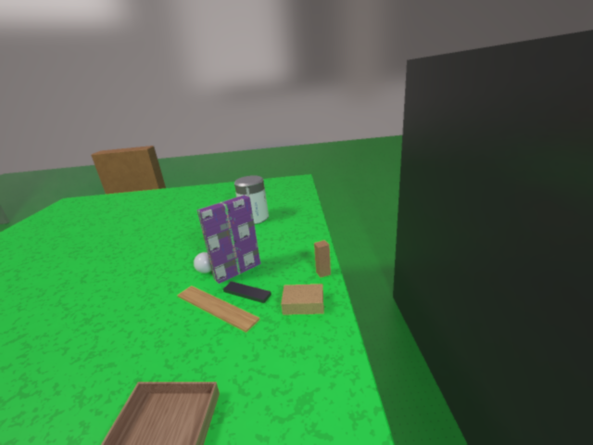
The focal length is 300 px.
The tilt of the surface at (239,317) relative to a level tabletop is 0°.
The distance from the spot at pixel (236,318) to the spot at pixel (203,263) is 0.152 m.
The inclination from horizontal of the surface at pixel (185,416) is 0°.
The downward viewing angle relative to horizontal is 25°.
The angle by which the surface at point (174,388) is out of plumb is 2°.
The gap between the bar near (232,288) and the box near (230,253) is 0.018 m.
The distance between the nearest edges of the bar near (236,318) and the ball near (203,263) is 0.034 m.
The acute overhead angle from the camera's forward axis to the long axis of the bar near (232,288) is 61°.
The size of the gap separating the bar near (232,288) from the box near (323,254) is 0.094 m.
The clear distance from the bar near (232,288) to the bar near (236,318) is 0.019 m.
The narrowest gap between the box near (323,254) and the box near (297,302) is 0.047 m.
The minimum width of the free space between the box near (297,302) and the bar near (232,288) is 0.025 m.
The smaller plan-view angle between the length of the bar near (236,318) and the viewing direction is 53°.
